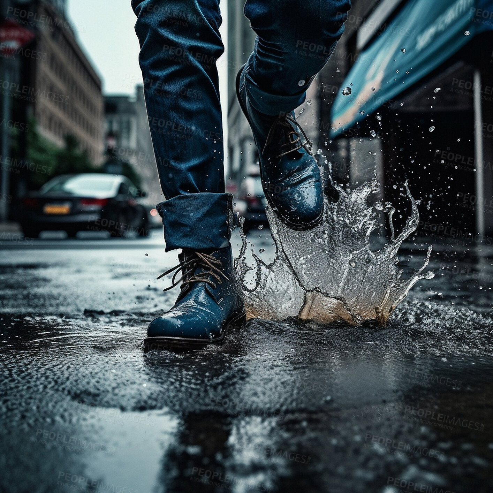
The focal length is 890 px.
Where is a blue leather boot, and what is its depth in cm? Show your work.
Position in the image: (285, 164)
Edge pixels: (243, 66), (311, 227)
Apparent span = √((311 - 243)² + (227 - 66)²) = 175 px
True span ≈ 31.6 cm
Distance = focal length × true span / apparent span = 890 × 31.6 / 175 = 160.7 cm
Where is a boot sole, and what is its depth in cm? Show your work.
Position in the image: (266, 194)
Edge pixels: (236, 74), (300, 230)
Apparent span = √((300 - 236)² + (230 - 74)²) = 169 px
True span ≈ 30.6 cm
Distance = focal length × true span / apparent span = 890 × 30.6 / 169 = 161.1 cm
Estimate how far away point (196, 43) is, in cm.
147.3
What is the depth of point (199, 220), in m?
1.45
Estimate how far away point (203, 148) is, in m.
1.50
